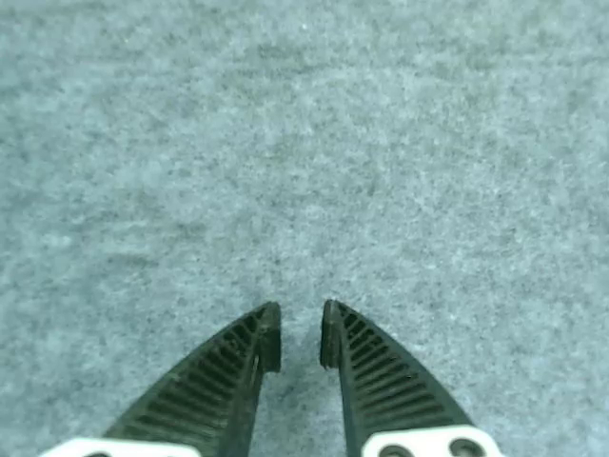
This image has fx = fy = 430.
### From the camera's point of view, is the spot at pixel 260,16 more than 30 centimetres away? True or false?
false

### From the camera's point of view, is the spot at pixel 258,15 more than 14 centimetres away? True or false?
true

